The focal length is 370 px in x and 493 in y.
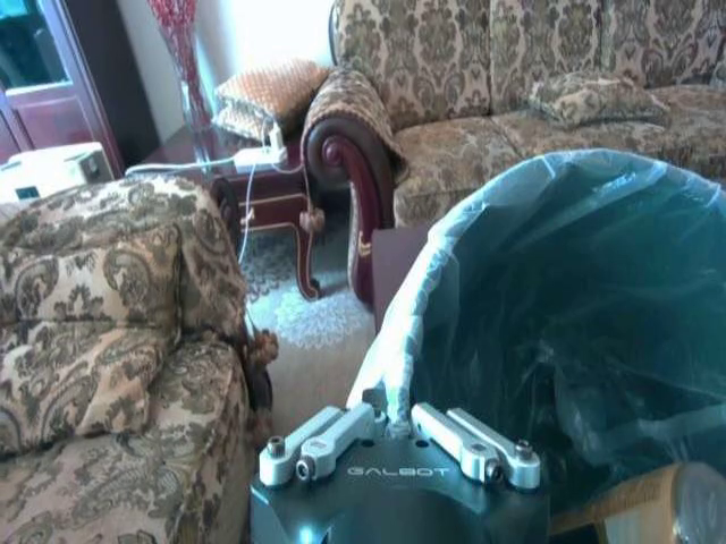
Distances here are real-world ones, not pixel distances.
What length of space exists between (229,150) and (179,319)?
0.943 metres

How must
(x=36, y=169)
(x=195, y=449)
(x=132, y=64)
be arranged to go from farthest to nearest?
(x=132, y=64) → (x=36, y=169) → (x=195, y=449)

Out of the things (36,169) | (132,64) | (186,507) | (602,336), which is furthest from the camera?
(132,64)

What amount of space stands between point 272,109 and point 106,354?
3.556 ft

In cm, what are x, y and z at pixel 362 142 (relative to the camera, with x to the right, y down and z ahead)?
(-1.9, -36.0, 134.3)

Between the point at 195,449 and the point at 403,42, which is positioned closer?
the point at 195,449

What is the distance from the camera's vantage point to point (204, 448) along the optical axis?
69.2cm

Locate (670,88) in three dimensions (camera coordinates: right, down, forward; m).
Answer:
(1.454, -0.663, 1.754)

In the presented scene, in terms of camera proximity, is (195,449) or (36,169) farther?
(36,169)

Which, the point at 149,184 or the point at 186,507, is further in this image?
the point at 149,184

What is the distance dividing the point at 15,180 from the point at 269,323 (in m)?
1.144

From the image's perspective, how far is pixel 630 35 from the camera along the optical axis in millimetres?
1745

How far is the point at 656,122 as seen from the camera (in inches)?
57.87

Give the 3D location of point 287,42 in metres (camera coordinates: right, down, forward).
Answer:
(-0.445, -0.964, 2.039)

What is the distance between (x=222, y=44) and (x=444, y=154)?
1375 millimetres

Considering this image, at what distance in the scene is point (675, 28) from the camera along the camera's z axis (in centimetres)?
172.8

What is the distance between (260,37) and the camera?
2026mm

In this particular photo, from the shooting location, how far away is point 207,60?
2.063 metres

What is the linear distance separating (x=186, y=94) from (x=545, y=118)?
5.751 ft

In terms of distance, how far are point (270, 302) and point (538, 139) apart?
1276mm

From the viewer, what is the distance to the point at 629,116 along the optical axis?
147.1 centimetres

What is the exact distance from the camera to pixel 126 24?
6.488 feet

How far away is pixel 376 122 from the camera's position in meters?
1.385
